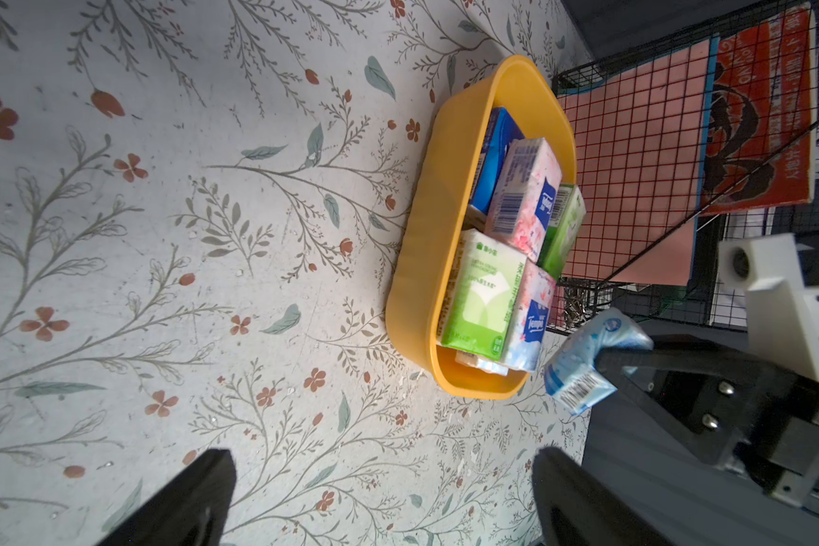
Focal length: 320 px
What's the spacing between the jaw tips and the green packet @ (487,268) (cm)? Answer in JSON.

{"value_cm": 14}

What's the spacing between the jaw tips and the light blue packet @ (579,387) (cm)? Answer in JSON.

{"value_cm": 21}

